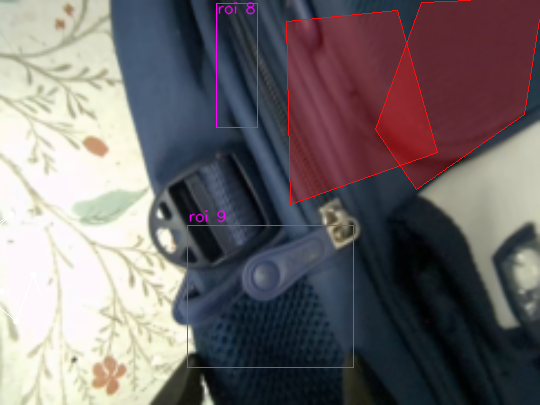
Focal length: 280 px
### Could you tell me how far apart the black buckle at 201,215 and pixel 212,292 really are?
1 in.

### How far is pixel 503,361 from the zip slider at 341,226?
3 in.

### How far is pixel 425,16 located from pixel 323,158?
2 in.

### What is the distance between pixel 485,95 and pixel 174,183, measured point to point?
4 in.

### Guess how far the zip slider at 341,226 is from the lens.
4 in.

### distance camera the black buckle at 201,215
3 in.

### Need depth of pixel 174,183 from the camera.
3 in.

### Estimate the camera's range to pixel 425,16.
4 in.

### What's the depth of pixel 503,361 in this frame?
4 in.

